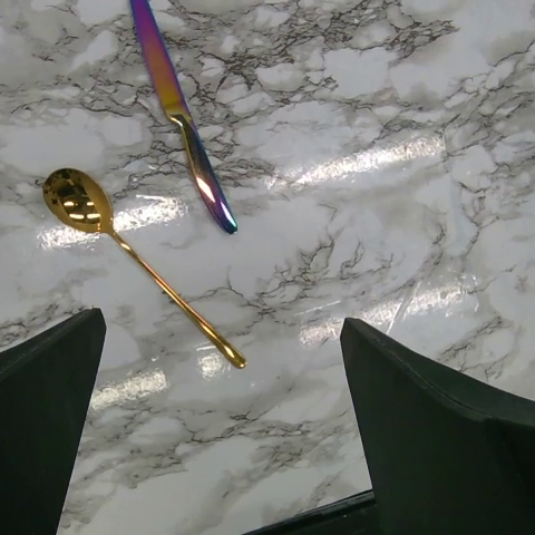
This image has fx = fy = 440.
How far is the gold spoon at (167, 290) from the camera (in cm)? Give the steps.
Actual size: about 21.0 cm
Opposite edges: (50, 174), (244, 367)
Size in pixels = sqrt((244 - 50)^2 + (367 - 174)^2) = 274 px
Depth = focal length * actual size / size in pixels = 440 * 21.0 / 274 = 33.7 cm
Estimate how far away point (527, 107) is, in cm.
39.0
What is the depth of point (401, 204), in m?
0.38
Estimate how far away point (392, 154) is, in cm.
37.3
